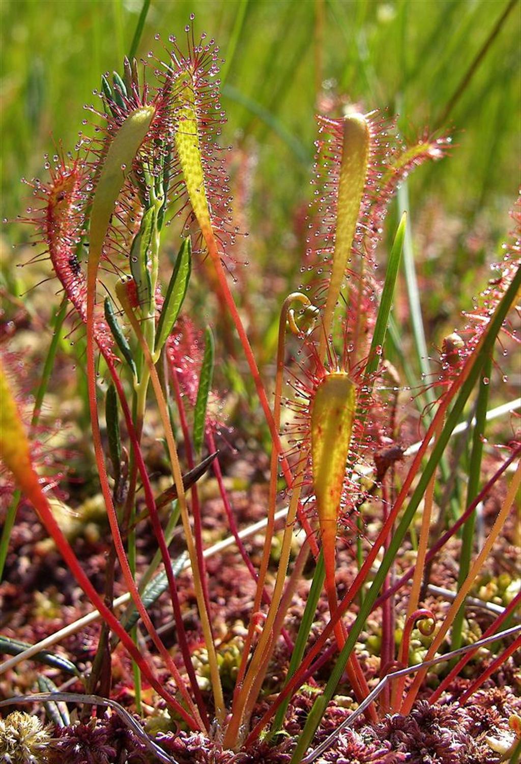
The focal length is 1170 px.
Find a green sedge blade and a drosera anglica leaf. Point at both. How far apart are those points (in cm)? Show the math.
Green sedge blade: at (303, 633), depth ≈ 15.7 cm
Drosera anglica leaf: at (346, 210), depth ≈ 15.0 cm
Offset across the image ≈ 5.6 cm
Depth offset = 15.7 − 15.0 = 0.7 cm
Distance = √(offset across the image² + depth offset²) = √(5.6² + 0.7²) = 5.6 cm
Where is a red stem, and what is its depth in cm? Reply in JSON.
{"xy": [111, 506], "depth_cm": 14.8}
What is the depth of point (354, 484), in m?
0.149
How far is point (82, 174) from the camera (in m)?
0.156
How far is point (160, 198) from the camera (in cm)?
15.4
